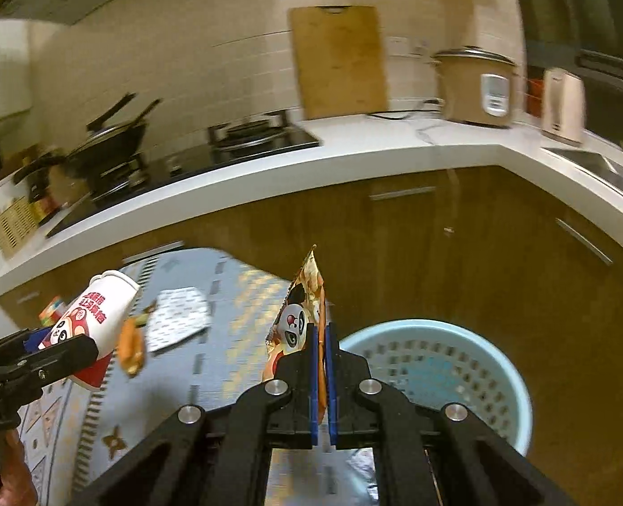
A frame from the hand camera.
Estimate how far from the lens the point at (374, 32) is. (Unit: centimeters) Answer: 75.2 cm.
which one is more distant the point at (361, 414) or the point at (215, 354) Answer: The point at (215, 354).
Looking at this photo, what's the depth of the point at (504, 384)? (Unit: centimeters) Answer: 24.5 cm.
